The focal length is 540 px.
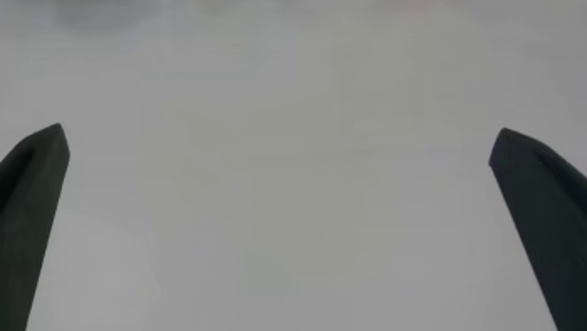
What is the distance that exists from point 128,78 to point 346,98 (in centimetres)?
15.7

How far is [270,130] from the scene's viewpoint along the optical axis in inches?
13.83

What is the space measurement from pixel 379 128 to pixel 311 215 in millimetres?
91

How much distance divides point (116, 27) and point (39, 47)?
64 mm

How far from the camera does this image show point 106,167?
317 millimetres

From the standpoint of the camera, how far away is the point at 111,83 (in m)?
0.379

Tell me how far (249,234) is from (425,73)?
199 millimetres

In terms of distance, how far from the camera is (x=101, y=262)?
0.877ft

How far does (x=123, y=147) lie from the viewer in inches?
13.01

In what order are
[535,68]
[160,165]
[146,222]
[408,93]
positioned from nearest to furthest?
[146,222], [160,165], [408,93], [535,68]

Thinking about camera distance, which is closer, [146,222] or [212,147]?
[146,222]

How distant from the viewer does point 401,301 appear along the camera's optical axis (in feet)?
0.873

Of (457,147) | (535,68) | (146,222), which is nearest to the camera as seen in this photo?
(146,222)

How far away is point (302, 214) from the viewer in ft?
0.987

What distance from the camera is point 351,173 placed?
1.073 ft

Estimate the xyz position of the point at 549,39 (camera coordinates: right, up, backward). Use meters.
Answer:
(0.202, 0.100, -0.453)

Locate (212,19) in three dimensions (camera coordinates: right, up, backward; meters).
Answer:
(-0.069, 0.123, -0.451)

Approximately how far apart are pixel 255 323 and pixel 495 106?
23.3cm

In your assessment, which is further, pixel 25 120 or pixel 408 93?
pixel 408 93

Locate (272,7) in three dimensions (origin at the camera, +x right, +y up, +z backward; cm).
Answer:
(-1.9, 13.7, -47.0)

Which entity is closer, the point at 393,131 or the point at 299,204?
the point at 299,204

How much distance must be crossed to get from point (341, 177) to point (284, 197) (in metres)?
0.038

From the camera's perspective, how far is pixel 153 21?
1.456 feet
